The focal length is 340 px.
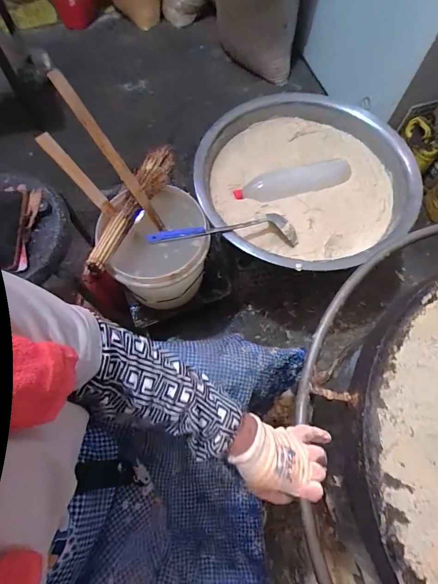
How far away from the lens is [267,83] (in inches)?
62.57

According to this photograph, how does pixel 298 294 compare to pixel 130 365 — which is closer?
pixel 130 365

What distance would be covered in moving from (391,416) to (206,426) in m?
0.260

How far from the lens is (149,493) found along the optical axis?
49.2 cm

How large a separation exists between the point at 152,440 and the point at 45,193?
1.804 ft

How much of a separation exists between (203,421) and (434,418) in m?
0.322

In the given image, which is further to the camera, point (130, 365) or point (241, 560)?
point (241, 560)

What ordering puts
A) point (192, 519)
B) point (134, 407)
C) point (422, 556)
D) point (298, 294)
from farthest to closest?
1. point (298, 294)
2. point (192, 519)
3. point (422, 556)
4. point (134, 407)

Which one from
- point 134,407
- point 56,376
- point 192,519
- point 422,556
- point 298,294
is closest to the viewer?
point 56,376

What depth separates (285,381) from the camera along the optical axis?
0.646m

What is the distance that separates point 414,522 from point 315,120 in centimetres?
95.9

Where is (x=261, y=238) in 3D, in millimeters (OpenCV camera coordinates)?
(104, -131, 814)

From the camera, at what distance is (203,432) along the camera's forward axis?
1.339 ft

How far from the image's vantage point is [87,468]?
407 millimetres

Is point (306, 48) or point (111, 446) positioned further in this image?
point (306, 48)

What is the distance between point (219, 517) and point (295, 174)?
30.46 inches

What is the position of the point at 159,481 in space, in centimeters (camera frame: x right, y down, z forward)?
(-9.1, 28.7, 50.9)

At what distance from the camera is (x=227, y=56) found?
2.020m

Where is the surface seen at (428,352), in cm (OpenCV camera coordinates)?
(31.2, 9.0, 49.8)

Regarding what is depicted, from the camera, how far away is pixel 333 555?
2.759 feet

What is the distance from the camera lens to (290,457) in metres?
0.441

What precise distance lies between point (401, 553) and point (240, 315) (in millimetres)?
765

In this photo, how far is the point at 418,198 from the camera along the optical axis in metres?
0.791
